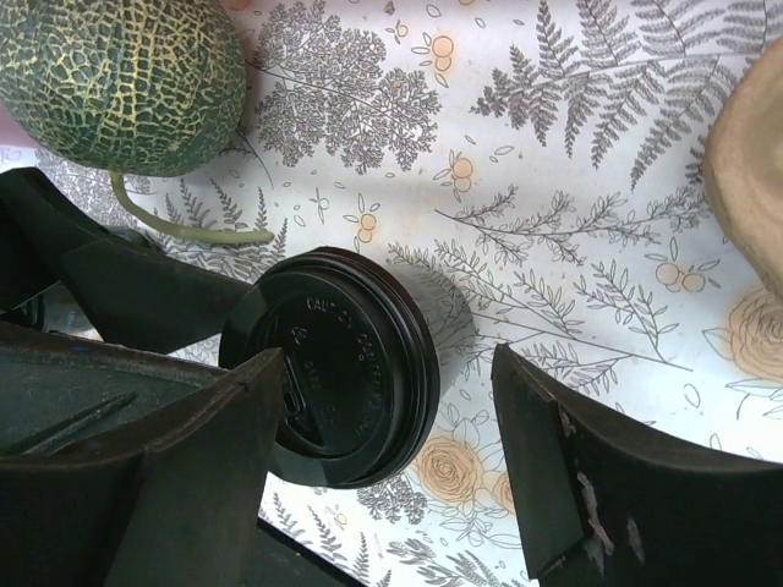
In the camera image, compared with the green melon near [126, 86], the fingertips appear lower.
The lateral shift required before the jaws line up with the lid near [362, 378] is 9 millimetres to the left.
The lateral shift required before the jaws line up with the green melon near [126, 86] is 115 millimetres to the left.
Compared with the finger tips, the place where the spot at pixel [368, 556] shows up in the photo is lower.
